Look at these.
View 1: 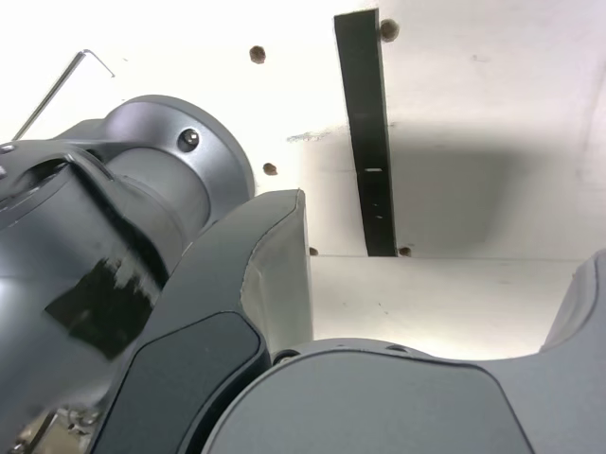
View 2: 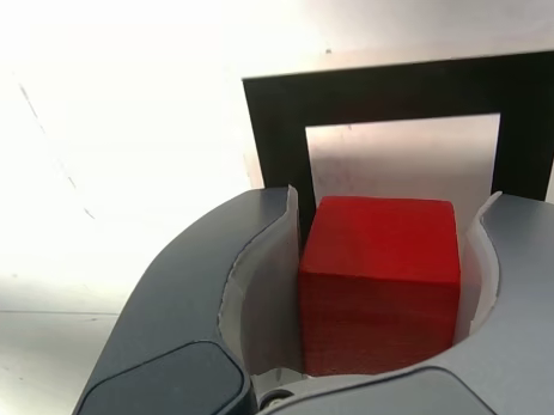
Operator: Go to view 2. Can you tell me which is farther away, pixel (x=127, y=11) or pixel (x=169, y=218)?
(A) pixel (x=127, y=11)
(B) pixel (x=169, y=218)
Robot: B
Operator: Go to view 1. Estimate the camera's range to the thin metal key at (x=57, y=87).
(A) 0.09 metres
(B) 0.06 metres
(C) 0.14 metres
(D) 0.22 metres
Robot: D
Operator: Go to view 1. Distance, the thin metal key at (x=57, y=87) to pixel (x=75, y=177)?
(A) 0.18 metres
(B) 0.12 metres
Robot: B
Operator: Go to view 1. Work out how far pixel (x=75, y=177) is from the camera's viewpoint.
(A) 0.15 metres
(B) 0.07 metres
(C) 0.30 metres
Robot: A
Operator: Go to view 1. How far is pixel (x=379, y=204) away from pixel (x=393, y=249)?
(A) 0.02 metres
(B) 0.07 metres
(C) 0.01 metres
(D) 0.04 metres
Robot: D
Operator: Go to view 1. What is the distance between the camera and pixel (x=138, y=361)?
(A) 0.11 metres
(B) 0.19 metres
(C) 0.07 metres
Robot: C
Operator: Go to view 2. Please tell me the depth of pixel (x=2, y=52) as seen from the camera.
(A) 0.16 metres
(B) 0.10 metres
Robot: A
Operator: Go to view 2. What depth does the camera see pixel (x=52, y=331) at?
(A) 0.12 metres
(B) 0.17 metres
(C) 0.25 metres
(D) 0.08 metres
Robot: C
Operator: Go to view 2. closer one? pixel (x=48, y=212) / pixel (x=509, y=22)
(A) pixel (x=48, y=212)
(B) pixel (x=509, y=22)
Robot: B
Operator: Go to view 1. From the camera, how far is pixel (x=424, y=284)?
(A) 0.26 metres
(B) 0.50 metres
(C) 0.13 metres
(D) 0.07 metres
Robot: A
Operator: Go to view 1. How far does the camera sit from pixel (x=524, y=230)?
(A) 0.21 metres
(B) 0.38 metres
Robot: A
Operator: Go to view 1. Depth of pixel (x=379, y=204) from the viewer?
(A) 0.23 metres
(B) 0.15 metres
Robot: A
